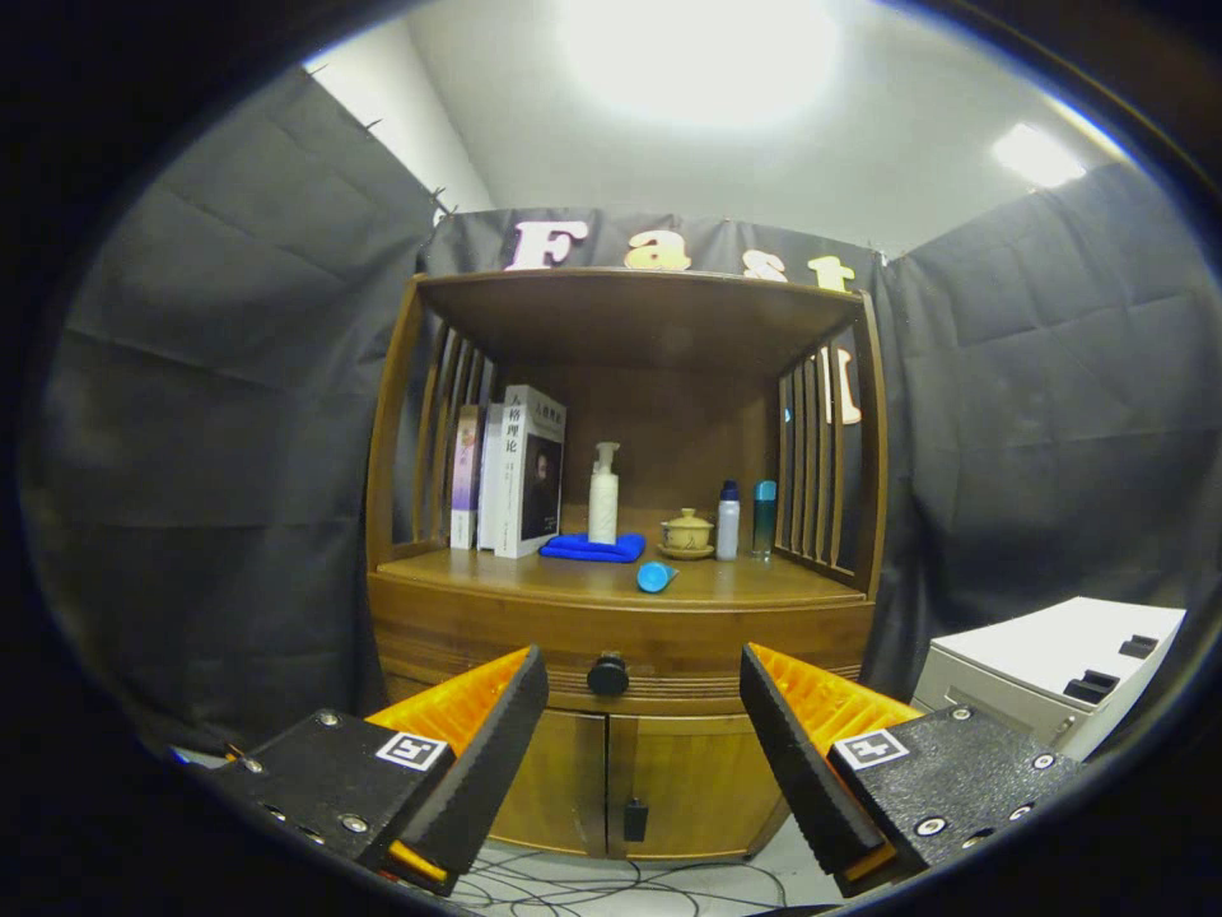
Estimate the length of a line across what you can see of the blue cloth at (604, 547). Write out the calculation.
True size ≈ 14.9 cm
Edges: (541, 547), (643, 547)
Size in the image = 643 - 541 = 102 px
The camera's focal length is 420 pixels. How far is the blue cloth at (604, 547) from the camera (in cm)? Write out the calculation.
Depth = focal length × true size / size in the image = 420 × 14.9 / 102 = 61.4 cm
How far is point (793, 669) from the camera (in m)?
0.121
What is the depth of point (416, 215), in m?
1.037
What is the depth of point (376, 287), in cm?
96.8
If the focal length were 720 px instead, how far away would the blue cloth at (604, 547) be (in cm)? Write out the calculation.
Depth = focal length × true size / size in the image = 720 × 14.9 / 102 = 105.2 cm
